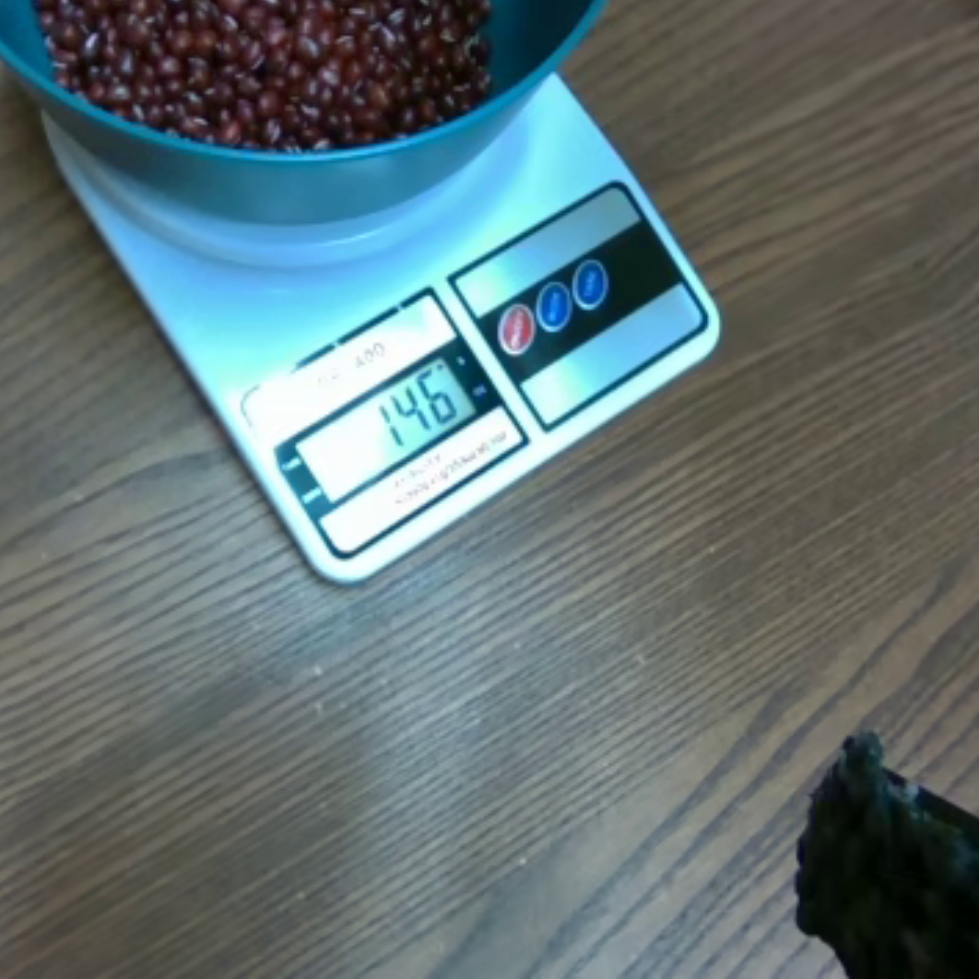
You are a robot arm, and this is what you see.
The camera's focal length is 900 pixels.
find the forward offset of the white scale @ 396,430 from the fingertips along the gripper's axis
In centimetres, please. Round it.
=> Roughly 17cm ahead of the tips.
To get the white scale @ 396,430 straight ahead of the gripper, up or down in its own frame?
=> The gripper should go down.
